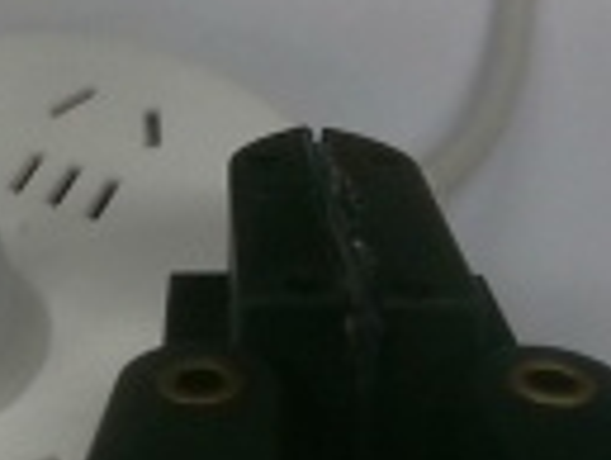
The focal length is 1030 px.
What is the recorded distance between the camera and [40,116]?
0.15 m

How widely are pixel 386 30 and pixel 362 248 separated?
0.13 meters

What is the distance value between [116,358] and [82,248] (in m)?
0.02

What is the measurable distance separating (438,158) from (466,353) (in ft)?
0.34

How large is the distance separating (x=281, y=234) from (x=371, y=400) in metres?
0.02

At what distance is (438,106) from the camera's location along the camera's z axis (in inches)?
7.67

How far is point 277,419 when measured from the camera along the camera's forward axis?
0.231 ft

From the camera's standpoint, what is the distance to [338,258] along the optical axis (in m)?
0.09

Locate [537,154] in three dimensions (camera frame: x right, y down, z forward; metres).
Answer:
(0.041, -0.014, 0.188)

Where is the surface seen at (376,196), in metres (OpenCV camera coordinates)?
(0.006, -0.003, 0.095)

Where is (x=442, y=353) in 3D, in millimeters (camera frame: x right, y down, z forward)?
(10, 9, 80)

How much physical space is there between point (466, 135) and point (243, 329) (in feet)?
0.36

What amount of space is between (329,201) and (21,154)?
0.07 meters

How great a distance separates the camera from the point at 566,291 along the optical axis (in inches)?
6.78

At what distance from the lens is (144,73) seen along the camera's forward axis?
159 mm

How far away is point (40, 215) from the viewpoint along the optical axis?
0.464 ft

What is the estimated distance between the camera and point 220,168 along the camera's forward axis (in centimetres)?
14.8

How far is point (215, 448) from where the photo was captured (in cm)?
6.7
